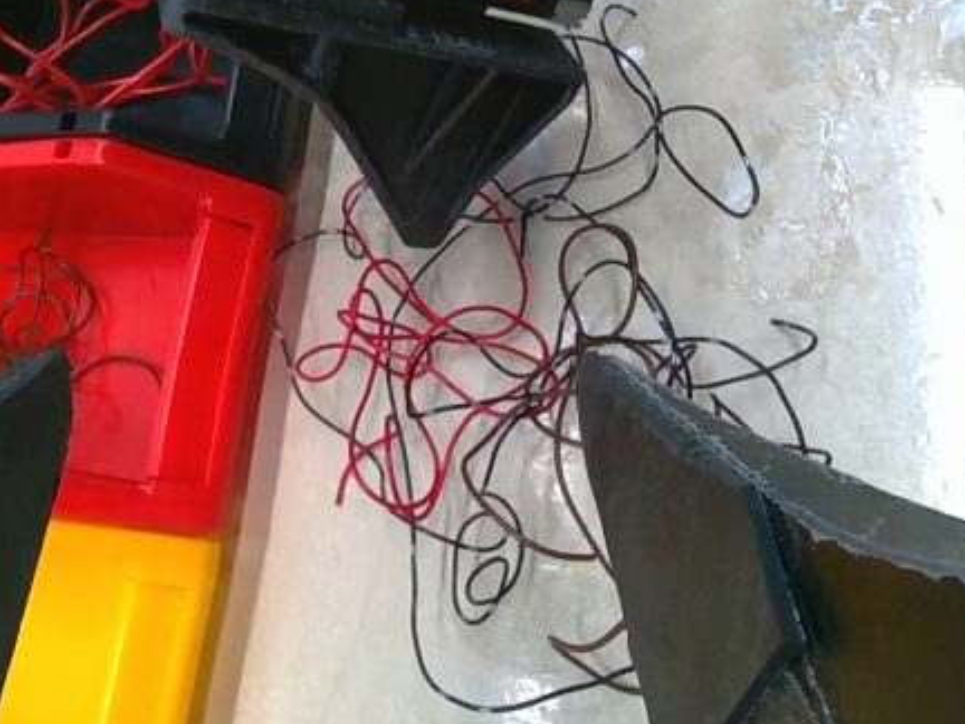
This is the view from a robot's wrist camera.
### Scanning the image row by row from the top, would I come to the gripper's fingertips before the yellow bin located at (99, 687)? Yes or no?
yes

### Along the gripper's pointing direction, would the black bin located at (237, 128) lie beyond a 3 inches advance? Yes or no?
yes

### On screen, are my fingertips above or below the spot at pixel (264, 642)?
above

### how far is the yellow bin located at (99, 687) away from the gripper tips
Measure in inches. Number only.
7.2

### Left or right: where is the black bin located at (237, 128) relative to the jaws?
left

